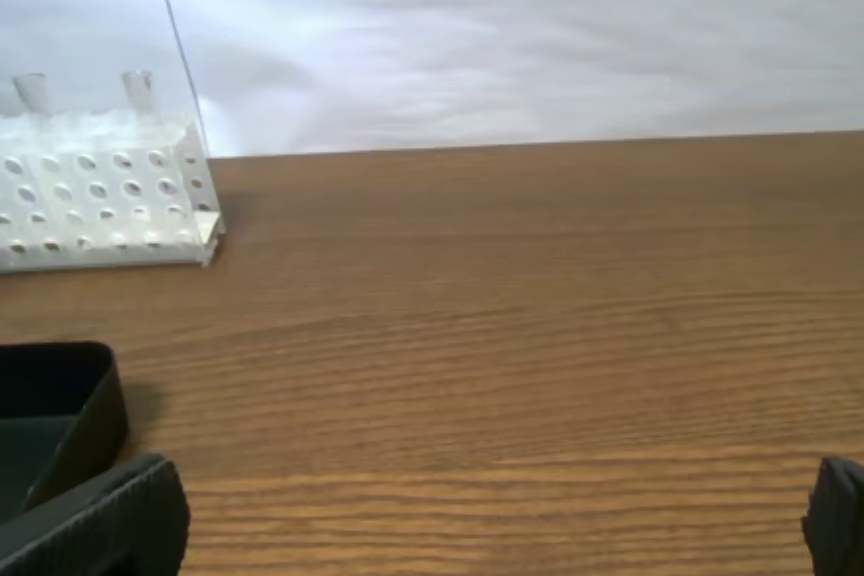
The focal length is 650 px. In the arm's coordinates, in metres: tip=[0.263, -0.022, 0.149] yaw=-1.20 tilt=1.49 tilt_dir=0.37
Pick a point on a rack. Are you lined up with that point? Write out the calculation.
Rack: at (52, 192)
Going straight down, the gripper lands: below the picture
Offset right in the picture ≈ -0.289 m
Offset up in the picture ≈ 0.308 m
Picture right, in the arm's axes = (cos(yaw), sin(yaw)) = (cos(-1.20), sin(-1.20)) = (0.362, -0.932)
Picture up, in the arm's axes = (-sin(yaw), cos(yaw)) = (0.932, 0.362)
Move = offset right · picture right + offset up · picture up = -0.289 · (0.362, -0.932) + 0.308 · (0.932, 0.362) = (0.182, 0.381) m
Goal = tip + move = (0.263, -0.022) + (0.182, 0.381) = (0.445, 0.359) m
Length of the move = √(0.182² + 0.381²) = 0.422 m
Lined up (within 0.02 m)? 0.422 ≥ 0.02, so no
